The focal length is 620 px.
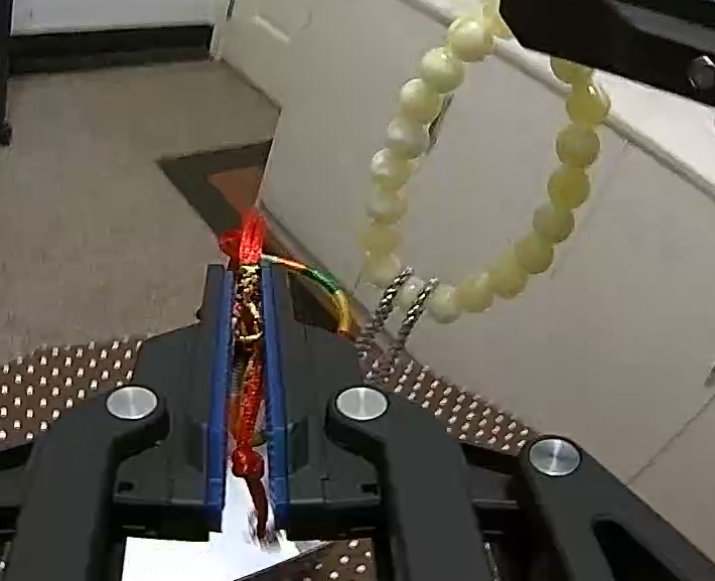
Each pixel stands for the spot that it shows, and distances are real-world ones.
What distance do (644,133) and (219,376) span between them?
0.950 meters

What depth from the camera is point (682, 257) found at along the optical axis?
2.935 feet

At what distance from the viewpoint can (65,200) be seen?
1.469 metres

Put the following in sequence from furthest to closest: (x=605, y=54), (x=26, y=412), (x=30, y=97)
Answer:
(x=30, y=97) → (x=26, y=412) → (x=605, y=54)

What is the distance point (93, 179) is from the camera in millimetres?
1572

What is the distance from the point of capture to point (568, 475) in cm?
7.5

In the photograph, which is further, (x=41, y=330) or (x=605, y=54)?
(x=41, y=330)

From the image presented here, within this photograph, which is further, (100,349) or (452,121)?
(452,121)

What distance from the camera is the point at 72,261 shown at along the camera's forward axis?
4.380ft

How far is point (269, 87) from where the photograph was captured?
2.212m

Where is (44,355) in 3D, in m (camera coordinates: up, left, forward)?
(-0.051, 0.196, 0.367)

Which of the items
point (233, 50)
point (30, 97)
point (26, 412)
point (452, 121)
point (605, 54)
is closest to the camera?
point (605, 54)

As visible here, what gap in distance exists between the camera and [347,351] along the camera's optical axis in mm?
104

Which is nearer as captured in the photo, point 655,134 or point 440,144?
point 655,134

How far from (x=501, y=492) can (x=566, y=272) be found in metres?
1.038

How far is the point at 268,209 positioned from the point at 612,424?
100.1 centimetres

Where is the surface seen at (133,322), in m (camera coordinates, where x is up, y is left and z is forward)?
(-0.082, 0.472, 1.285)

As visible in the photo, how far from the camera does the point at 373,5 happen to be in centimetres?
116.7

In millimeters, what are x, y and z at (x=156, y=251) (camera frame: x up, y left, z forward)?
(87, 486, 1468)

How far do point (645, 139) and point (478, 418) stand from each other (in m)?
0.637

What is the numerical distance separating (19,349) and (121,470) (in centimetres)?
122.5

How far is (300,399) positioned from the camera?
0.091m

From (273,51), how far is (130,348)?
196.1cm
